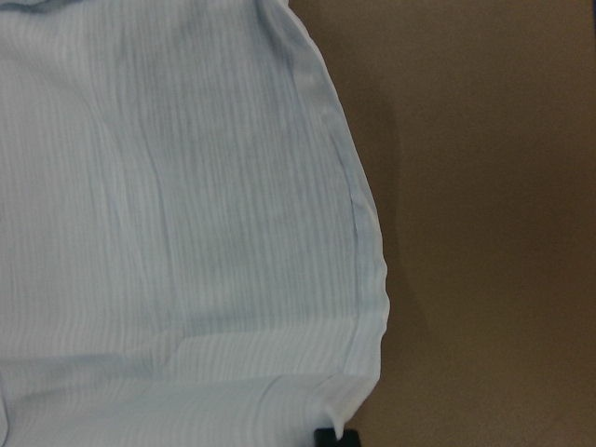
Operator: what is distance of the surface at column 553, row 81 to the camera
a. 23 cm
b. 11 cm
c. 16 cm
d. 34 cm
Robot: a
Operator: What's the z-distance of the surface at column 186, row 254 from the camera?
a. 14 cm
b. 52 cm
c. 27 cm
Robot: c
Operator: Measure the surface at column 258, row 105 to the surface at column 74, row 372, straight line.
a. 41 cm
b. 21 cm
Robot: b
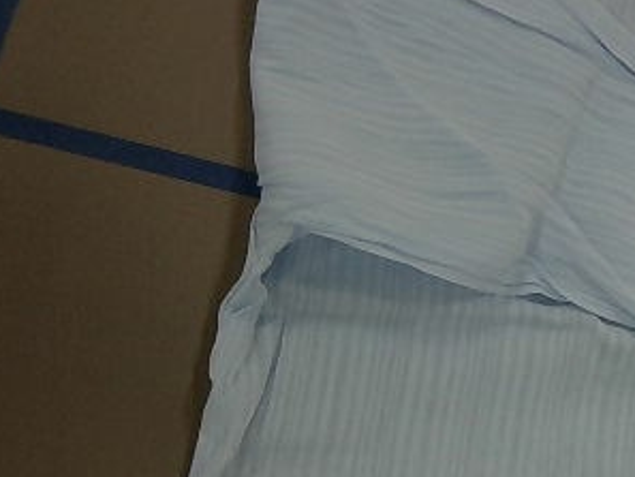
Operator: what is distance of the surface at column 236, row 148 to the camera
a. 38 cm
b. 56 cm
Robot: a
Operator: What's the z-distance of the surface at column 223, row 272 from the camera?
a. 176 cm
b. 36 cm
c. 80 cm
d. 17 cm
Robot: b
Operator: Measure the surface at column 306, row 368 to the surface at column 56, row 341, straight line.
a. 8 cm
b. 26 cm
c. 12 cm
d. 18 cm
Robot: a
